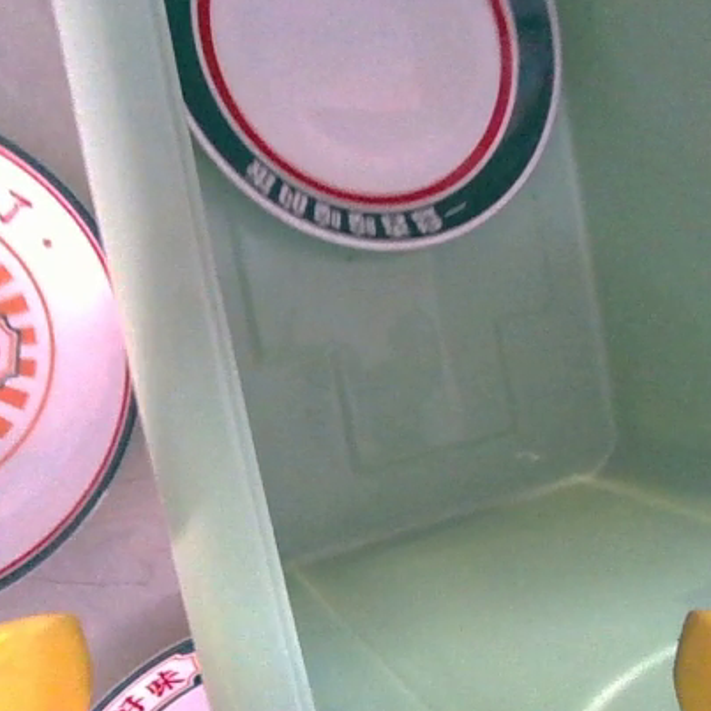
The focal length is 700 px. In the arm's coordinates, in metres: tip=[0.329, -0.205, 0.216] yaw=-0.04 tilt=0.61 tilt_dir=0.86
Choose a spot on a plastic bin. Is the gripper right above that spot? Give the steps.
Plastic bin: at (463, 468)
Spot straight below the gripper: (182, 481)
Error right in the image ~ 0.127 m
Error up in the image ~ -0.001 m
Image right, in the arm's axes = (cos(yaw), sin(yaw)) = (cos(-0.04), sin(-0.04)) = (0.999, -0.040)
Image up, in the arm's axes = (-sin(yaw), cos(yaw)) = (0.040, 0.999)
Move = error right * image right + error up * image up = 0.127 * (0.999, -0.040) + (-0.001) * (0.040, 0.999) = (0.127, -0.006) m
New position = tip + move = (0.329, -0.205) + (0.127, -0.006) = (0.456, -0.211) m
Distance to move = sqrt(0.127**2 + (-0.006)**2) = 0.127 m
Lined up (within 0.02 m)? 0.127 >= 0.02, so no
